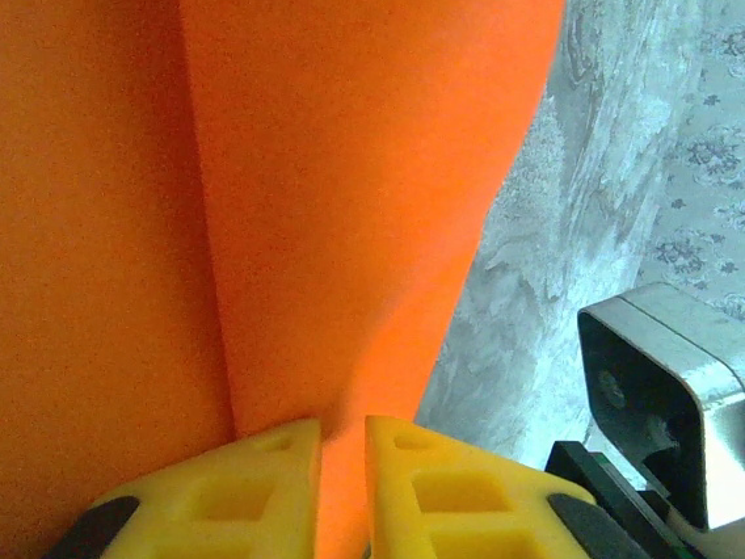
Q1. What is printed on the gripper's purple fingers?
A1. The fingers are yellow, with no visible print.

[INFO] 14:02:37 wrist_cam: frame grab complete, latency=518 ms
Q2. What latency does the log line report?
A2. The log line reports a latency of 518 ms.

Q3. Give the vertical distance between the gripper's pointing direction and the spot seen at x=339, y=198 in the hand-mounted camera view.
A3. 46 millimeters up

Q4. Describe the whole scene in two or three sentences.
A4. A gripper with two yellow fingers is at the bottom of the view, close to a large, smooth orange sheet that fills much of the left and centre. To the right is a mottled grey surface, with a floral-patterned area beyond it. A silver, box-like metal part with a dark opening is at the lower right.

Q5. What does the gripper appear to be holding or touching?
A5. Apparently a smooth, flexible sheet.

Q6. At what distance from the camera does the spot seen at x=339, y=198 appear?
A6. 76 millimeters

